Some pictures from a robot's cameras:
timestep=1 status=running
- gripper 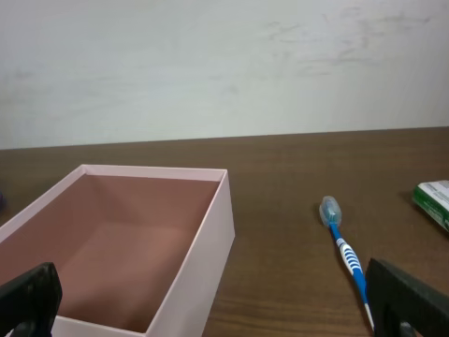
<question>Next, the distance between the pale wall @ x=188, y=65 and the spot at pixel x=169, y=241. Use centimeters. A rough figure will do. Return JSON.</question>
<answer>{"estimate_cm": 35}</answer>
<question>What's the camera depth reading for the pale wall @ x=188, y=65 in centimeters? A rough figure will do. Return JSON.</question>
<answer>{"estimate_cm": 58}</answer>
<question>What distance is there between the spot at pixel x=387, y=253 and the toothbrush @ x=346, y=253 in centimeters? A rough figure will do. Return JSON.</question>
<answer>{"estimate_cm": 5}</answer>
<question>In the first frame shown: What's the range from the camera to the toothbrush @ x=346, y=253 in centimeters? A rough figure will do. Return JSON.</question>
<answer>{"estimate_cm": 31}</answer>
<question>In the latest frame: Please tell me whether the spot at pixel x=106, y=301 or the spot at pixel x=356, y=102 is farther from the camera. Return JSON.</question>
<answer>{"estimate": "spot at pixel x=356, y=102"}</answer>
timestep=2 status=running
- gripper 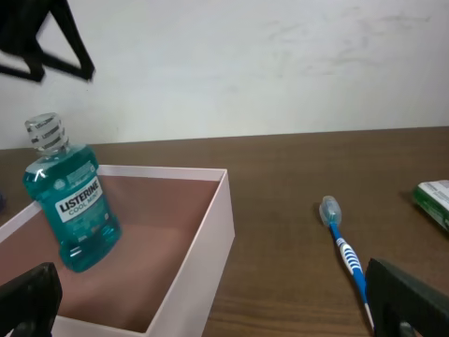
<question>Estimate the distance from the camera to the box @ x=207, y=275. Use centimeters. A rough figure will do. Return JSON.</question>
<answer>{"estimate_cm": 27}</answer>
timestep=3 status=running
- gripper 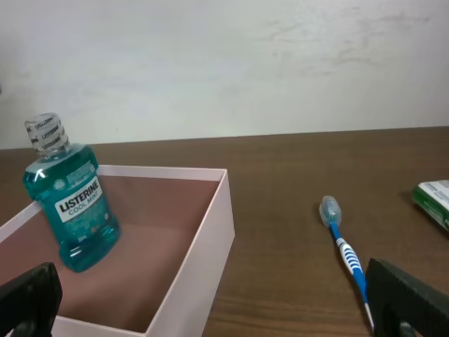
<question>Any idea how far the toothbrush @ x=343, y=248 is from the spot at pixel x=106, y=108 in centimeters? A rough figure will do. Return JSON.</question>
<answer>{"estimate_cm": 54}</answer>
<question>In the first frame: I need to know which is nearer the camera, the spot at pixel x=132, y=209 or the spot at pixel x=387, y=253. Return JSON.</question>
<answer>{"estimate": "spot at pixel x=387, y=253"}</answer>
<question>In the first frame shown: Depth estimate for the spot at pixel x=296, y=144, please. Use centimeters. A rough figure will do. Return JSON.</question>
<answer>{"estimate_cm": 57}</answer>
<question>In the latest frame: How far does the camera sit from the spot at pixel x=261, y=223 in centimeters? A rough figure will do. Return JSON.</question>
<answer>{"estimate_cm": 39}</answer>
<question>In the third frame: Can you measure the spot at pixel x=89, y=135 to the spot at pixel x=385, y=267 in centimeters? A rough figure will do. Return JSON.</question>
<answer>{"estimate_cm": 70}</answer>
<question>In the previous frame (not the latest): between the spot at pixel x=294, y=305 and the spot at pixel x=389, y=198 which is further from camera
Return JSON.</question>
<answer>{"estimate": "spot at pixel x=389, y=198"}</answer>
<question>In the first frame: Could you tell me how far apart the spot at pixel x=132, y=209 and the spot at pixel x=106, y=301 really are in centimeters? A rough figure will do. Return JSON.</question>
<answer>{"estimate_cm": 12}</answer>
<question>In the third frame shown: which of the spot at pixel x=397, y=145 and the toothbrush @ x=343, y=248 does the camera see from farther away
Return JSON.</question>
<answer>{"estimate": "spot at pixel x=397, y=145"}</answer>
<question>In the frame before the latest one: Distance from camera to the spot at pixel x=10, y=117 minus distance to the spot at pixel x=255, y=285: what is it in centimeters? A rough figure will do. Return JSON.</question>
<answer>{"estimate_cm": 38}</answer>
